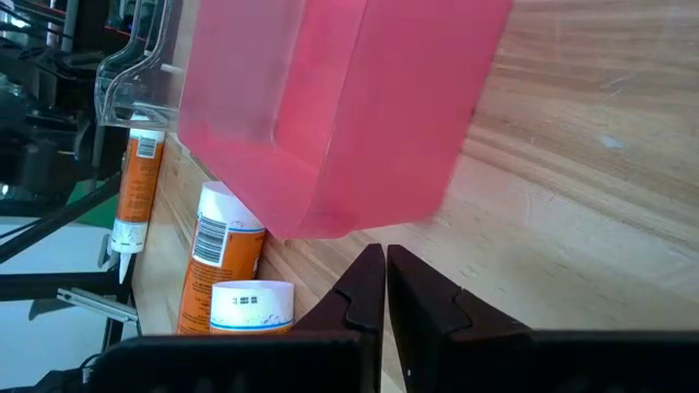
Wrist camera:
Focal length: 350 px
the pink bin at (333, 83) side relative to gripper (left/right)	left
the pink bin at (333, 83) up/down from approach axis (gripper frame)	4.4cm up
end effector to the pink bin at (333, 83) axial	13.5cm
